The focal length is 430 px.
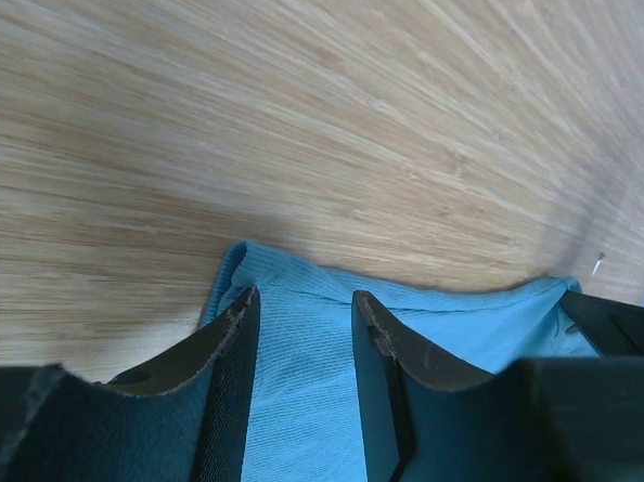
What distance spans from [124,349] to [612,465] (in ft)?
0.440

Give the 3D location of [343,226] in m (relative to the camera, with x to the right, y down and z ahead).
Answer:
(0.009, -0.006, 0.180)

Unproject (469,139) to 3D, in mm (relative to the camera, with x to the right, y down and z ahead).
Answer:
(77, -53, 220)

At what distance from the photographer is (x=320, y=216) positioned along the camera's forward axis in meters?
0.170

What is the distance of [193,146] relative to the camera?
0.419 ft

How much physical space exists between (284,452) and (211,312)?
9.3 centimetres

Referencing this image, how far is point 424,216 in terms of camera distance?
21.5 cm

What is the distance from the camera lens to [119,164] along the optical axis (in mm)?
116

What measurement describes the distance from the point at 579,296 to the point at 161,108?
35.3 centimetres

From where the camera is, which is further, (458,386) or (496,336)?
(496,336)

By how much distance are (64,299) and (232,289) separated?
2.06 inches

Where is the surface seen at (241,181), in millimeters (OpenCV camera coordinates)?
(-27, -20, 142)

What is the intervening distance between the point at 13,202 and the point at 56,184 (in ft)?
0.034

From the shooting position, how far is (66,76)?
10.2 cm

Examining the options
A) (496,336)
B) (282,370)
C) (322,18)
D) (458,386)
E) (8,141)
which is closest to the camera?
(458,386)

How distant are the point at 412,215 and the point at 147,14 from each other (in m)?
0.142

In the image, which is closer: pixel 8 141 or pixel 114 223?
pixel 8 141

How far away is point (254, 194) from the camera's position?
14.7cm

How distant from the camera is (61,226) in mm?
111

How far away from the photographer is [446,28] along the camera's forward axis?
0.183 m

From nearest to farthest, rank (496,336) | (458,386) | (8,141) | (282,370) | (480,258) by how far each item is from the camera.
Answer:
1. (458,386)
2. (8,141)
3. (282,370)
4. (480,258)
5. (496,336)

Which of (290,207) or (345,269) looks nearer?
(290,207)

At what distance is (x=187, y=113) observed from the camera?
123 mm
